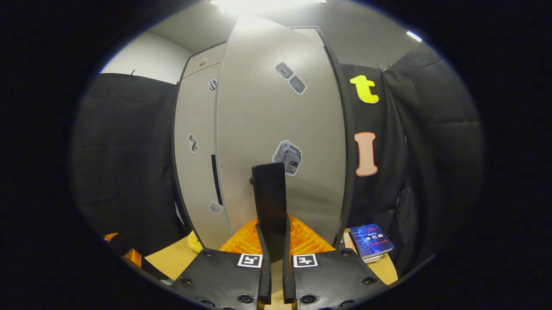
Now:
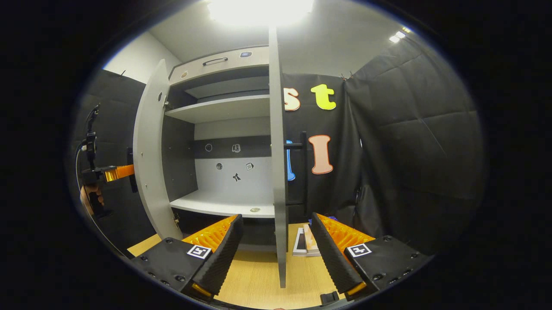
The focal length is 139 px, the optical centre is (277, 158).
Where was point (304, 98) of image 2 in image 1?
[345, 90]
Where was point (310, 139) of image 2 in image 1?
[355, 136]
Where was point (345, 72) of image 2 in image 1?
[381, 63]
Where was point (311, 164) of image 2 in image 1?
[355, 165]
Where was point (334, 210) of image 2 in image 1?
[373, 214]
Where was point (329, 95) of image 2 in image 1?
[370, 88]
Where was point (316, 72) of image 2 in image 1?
[352, 63]
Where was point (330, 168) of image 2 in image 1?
[375, 169]
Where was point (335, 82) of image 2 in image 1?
[374, 74]
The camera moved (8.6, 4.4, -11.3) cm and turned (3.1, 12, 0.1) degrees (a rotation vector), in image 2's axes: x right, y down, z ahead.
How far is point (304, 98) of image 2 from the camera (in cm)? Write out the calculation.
In image 1: (345, 90)
Lens distortion: too large to triangulate
Depth by eye ≈ 104.4 cm
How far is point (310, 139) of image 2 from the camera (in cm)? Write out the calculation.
In image 1: (355, 136)
Lens distortion: too large to triangulate
Depth by eye ≈ 102.8 cm
